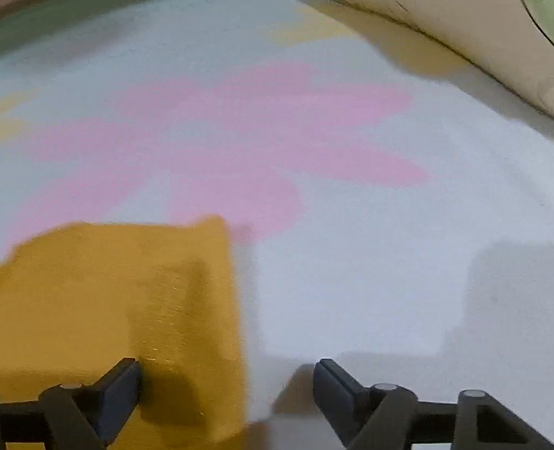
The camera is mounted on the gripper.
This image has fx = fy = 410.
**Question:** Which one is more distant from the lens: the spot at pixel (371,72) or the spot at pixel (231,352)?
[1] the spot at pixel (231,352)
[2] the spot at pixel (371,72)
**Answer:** 2

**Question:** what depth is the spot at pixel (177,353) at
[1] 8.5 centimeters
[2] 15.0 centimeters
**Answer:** 2

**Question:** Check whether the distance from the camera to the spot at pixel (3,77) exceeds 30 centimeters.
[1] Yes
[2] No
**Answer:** 1

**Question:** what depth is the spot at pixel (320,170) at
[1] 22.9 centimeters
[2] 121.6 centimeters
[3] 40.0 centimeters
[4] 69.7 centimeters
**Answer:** 1

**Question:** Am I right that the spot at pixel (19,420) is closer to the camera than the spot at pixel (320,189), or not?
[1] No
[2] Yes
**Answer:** 2

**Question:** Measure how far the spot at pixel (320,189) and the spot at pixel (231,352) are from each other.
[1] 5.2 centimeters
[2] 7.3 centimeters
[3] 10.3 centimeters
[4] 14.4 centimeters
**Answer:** 3

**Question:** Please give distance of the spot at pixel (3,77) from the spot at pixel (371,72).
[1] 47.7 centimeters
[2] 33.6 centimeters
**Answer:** 1

